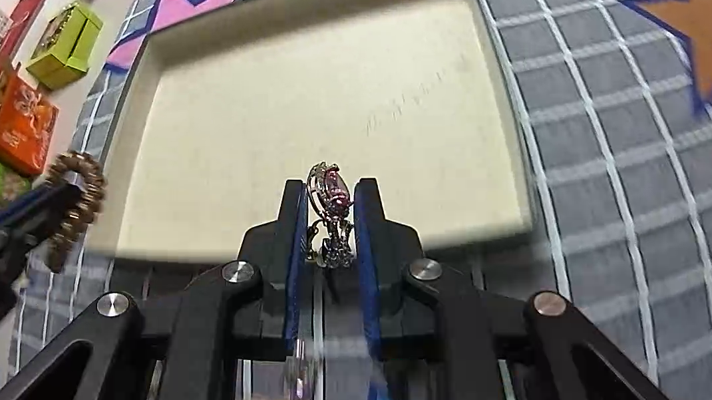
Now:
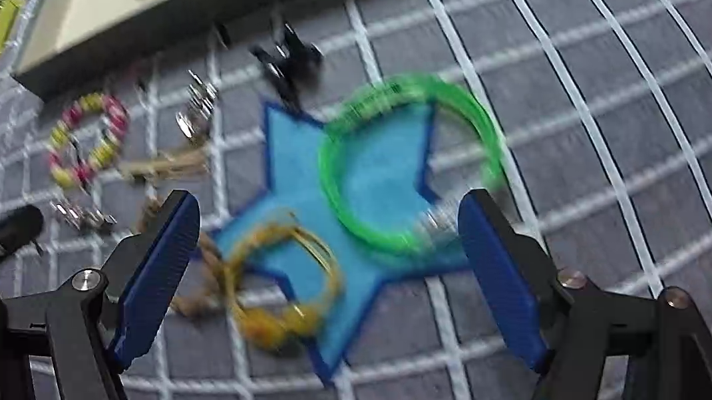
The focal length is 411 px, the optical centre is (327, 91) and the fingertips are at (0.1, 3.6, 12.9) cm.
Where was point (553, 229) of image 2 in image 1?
out of view
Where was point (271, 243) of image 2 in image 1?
out of view
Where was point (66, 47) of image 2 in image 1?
[136, 256]
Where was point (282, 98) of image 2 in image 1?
[391, 386]
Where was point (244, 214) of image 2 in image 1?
out of view
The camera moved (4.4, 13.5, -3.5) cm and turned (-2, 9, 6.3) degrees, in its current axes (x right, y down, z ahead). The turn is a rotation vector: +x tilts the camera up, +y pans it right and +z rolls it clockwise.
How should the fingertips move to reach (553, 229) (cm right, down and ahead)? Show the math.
In image 1: out of view, so can't triangulate
Depth ≈ 13.7 cm
Right of the camera ≈ 8.9 cm
Down from the camera ≈ 5.5 cm
Offset = (right, down, depth) − fingertips = (8.9, 5.5, 13.7) − (0.1, 3.6, 12.9) = (8.8, 1.9, 0.8) cm
Would the fingertips close on that exact spot? no
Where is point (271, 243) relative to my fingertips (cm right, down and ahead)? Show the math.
In image 1: out of view, so can't triangulate
Depth ≈ 16.9 cm
Right of the camera ≈ -2.4 cm
Down from the camera ≈ 6.7 cm
Offset = (right, down, depth) − fingertips = (-2.4, 6.7, 16.9) − (0.1, 3.6, 12.9) = (-2.5, 3.1, 4.0) cm
Would the fingertips close on that exact spot? no
